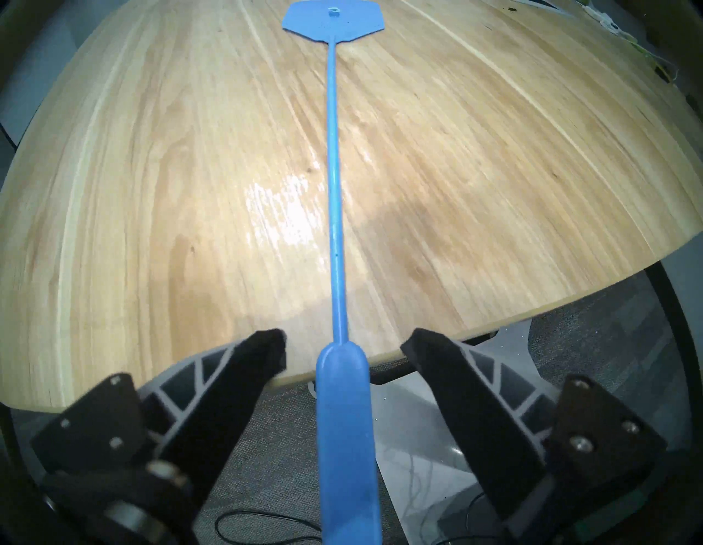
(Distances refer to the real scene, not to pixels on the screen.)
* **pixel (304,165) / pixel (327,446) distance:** 0.144m.
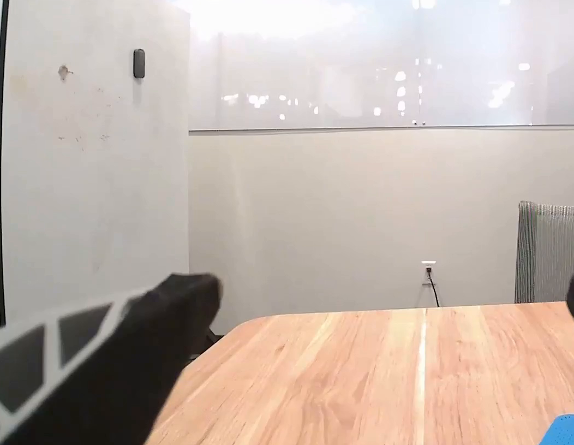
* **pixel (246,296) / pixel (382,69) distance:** 1.468m.
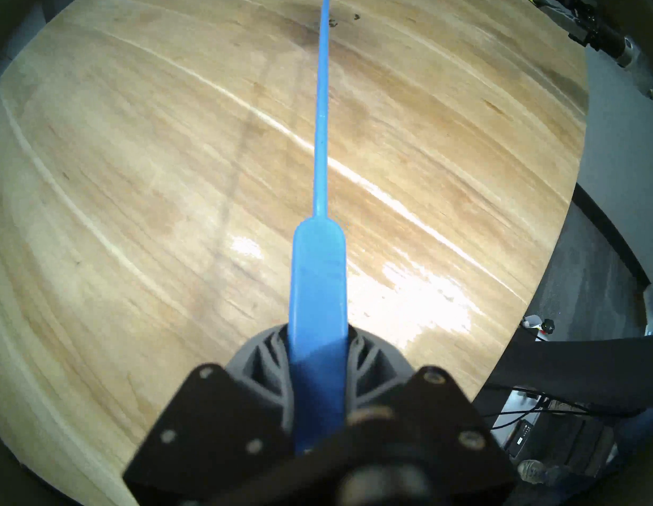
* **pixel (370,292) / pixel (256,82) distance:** 0.263m.
